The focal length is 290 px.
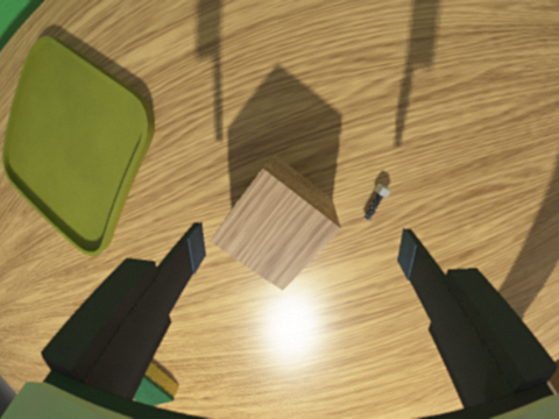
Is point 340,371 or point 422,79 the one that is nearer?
point 422,79

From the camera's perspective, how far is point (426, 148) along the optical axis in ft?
0.584

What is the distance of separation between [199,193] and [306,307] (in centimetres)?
12.6

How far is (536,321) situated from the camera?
0.224 meters

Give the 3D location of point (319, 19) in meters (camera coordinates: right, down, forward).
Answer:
(0.023, -0.124, 0.156)

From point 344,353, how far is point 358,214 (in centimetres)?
14.3

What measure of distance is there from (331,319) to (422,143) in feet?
0.530

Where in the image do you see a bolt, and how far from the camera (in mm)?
[376,200], 187 mm

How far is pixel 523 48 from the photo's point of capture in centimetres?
14.0

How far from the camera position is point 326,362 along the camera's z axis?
9.95 inches

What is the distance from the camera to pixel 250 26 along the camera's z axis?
0.530 ft

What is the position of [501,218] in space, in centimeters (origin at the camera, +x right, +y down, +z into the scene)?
(18.5, 0.7, 18.9)

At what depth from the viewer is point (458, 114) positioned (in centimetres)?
16.7

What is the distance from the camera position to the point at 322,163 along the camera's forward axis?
0.620ft

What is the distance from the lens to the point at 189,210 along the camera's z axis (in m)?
0.209

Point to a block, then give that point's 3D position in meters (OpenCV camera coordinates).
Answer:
[278,224], at (0.000, 0.008, 0.150)

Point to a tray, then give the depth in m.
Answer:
(75, 142), 0.195 m

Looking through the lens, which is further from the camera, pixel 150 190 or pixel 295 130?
pixel 150 190

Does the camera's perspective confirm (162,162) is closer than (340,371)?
Yes

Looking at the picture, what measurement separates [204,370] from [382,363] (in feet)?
0.623
